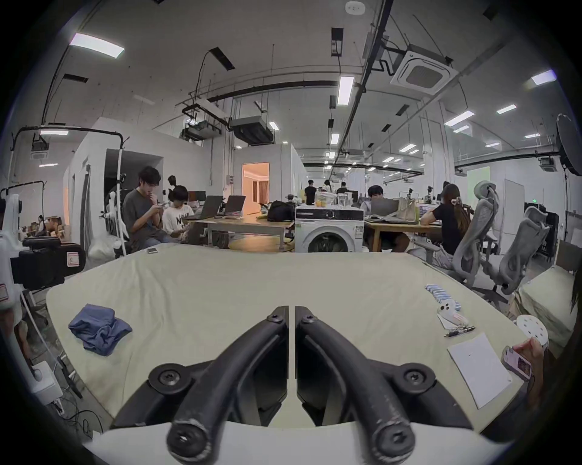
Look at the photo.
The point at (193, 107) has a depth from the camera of 341.0 centimeters.
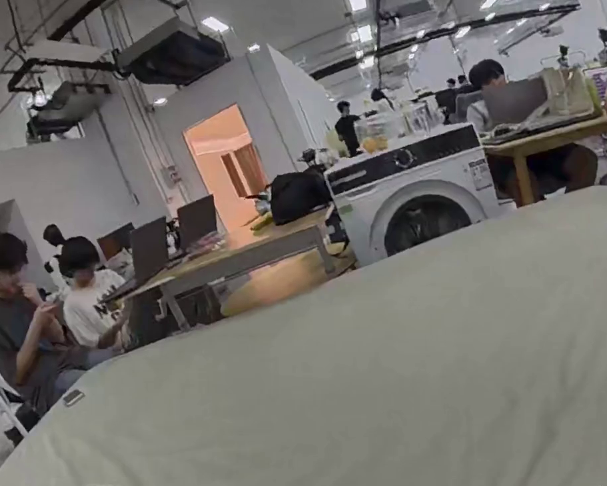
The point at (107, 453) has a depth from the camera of 63.9 centimeters.
